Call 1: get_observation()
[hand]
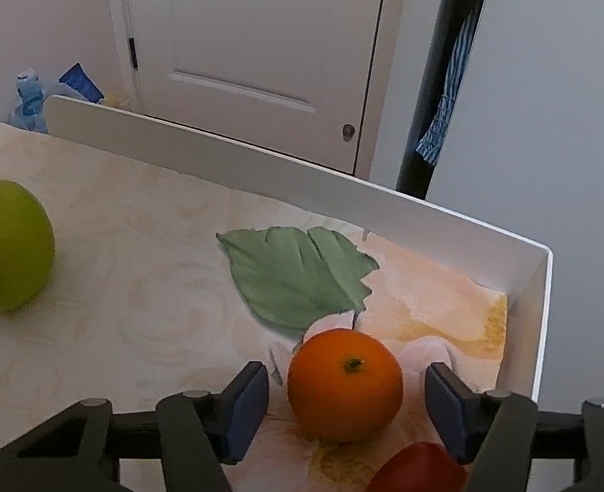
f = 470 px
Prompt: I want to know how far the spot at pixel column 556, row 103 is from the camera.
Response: 193 mm

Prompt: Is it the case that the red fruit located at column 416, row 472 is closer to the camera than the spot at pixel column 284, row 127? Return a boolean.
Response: true

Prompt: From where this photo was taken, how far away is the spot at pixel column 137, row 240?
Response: 206 mm

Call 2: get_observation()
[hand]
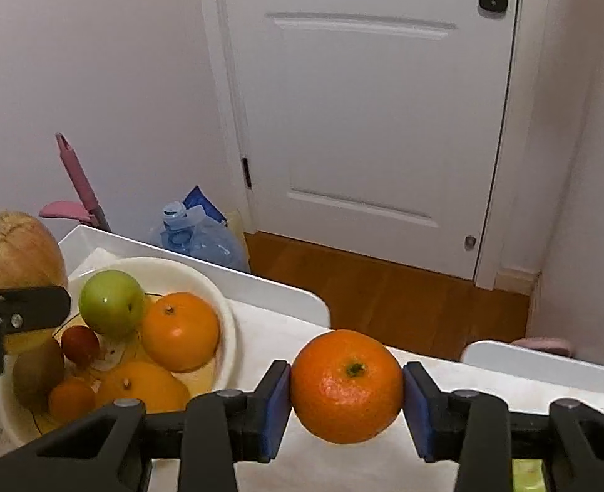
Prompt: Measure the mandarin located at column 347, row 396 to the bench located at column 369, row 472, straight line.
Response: 178 mm

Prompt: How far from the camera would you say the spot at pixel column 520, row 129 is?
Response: 1011 mm

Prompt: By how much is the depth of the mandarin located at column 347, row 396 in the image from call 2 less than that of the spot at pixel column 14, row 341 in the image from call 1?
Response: 48 mm

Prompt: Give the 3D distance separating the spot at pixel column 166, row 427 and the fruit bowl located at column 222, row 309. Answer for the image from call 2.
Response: 249 mm

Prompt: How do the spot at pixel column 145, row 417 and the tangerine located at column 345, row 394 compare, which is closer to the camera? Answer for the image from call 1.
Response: the spot at pixel column 145, row 417

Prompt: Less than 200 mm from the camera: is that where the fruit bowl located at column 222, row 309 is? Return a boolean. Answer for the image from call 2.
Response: false

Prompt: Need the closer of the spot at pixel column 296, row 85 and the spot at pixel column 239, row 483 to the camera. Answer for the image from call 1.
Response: the spot at pixel column 239, row 483

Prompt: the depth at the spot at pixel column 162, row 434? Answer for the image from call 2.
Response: 90 mm

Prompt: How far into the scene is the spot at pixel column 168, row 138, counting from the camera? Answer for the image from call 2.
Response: 1207 mm

